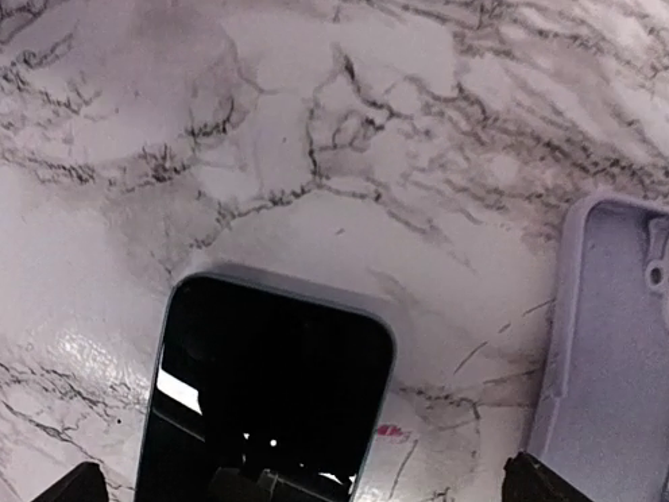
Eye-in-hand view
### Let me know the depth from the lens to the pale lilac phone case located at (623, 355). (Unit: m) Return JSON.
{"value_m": 0.15}

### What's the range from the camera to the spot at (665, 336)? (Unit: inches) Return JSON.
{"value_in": 6}

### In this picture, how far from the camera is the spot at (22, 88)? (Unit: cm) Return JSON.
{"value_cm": 15}

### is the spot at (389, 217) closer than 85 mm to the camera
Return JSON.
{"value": false}

